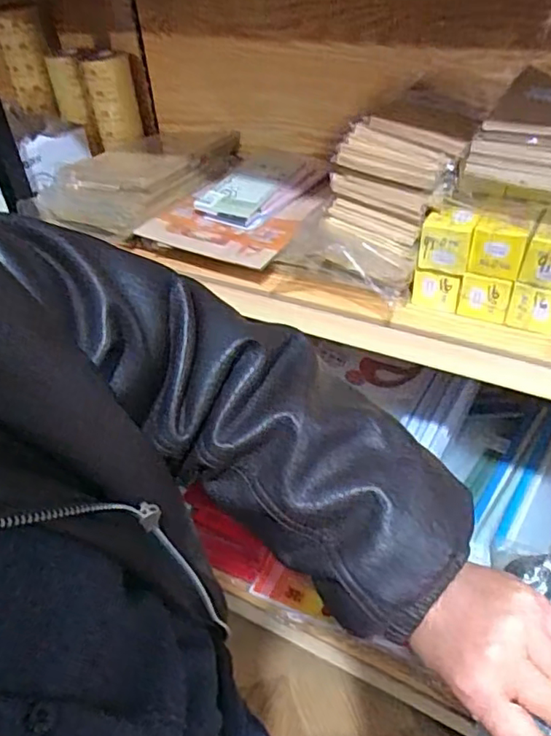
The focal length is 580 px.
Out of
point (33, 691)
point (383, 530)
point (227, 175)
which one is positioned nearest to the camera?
point (33, 691)

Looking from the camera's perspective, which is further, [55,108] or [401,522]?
[55,108]

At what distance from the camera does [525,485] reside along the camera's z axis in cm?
85.3

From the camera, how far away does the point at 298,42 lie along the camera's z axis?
0.817 m

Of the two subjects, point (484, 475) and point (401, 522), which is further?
point (484, 475)

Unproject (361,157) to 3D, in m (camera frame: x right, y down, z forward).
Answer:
(0.094, -0.231, 0.645)

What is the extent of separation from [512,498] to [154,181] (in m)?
0.690

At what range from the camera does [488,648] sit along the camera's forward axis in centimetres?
31.0

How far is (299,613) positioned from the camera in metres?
1.252

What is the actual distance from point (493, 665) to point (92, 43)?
1036mm

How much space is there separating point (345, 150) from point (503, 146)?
0.171 metres

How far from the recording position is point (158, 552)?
290mm

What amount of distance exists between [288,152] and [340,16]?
21.4cm

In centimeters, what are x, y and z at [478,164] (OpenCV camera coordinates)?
(19.8, -19.8, 57.3)

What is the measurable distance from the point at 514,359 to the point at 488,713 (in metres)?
0.382

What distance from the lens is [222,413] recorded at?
0.350 m

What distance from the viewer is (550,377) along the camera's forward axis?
0.589m

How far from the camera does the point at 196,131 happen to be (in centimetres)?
98.5

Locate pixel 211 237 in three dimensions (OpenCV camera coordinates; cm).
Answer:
(-8.5, -17.2, 77.4)

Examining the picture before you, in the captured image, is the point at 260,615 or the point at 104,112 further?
the point at 260,615

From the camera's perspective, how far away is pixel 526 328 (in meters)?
0.632

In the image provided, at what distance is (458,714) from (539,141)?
1013 millimetres

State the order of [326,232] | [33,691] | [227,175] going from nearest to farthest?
[33,691], [326,232], [227,175]
